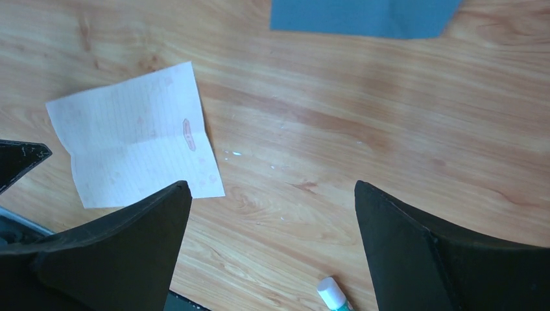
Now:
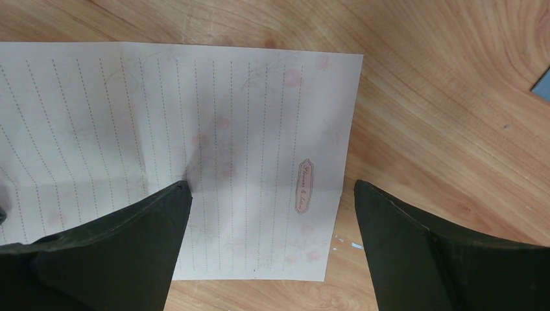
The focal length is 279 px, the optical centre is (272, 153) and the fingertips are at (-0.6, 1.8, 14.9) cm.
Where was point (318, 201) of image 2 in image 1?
[198, 140]
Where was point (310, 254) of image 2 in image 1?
[211, 177]
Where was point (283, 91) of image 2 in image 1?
[166, 88]
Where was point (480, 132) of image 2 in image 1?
[259, 60]
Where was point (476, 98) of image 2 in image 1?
[246, 44]
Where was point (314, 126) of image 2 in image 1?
[182, 99]
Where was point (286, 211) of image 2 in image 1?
[186, 151]
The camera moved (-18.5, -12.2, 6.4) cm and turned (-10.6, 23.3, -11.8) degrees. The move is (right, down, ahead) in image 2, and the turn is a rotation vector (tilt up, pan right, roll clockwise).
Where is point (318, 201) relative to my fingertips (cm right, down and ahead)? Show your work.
Same point in image 1: (198, 140)
Lens distortion: small
Corrected for the turn = (198, 140) rotated by (10.6, -23.3, 11.8) degrees = (60, 44)
Disparity in x = 60 - 318 = -258 px
Pixels from centre = 60 - 272 = -212 px
Depth = (focal length · move right - pixels from centre · move ahead) / disparity = (279 · (-18.5) - (-212) · 6.4) / (-258) = (-5161.5 - (-1356.8)) / (-258) = -3804.7 / (-258) = 14.7 cm
Right of the camera = (x - centre x) · depth / focal length = (318 - 272) · 14.7 / 279 = 2.4 cm
Down from the camera = (y - centre y) · depth / focal length = (201 - 153) · 14.7 / 279 = 2.5 cm
From the fingertips = (right, down, depth) - fingertips = (2.4, 2.5, 14.7) - (-0.6, 1.8, 14.9) = (3.0, 0.7, -0.2) cm
Between the fingers? maybe
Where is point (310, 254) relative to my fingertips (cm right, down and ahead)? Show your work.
Same point in image 1: (211, 177)
Lens distortion: small
Corrected for the turn = (211, 177) rotated by (10.6, -23.3, 11.8) degrees = (73, 95)
Disparity in x = 73 - 310 = -237 px
Pixels from centre = 73 - 272 = -199 px
Depth = (focal length · move right - pixels from centre · move ahead) / disparity = (279 · (-18.5) - (-199) · 6.4) / (-237) = (-5161.5 - (-1273.6)) / (-237) = -3887.9 / (-237) = 16.4 cm
Right of the camera = (x - centre x) · depth / focal length = (310 - 272) · 16.4 / 279 = 2.2 cm
Down from the camera = (y - centre y) · depth / focal length = (254 - 153) · 16.4 / 279 = 5.9 cm
From the fingertips = (right, down, depth) - fingertips = (2.2, 5.9, 16.4) - (-0.6, 1.8, 14.9) = (2.8, 4.1, 1.5) cm
Between the fingers? no
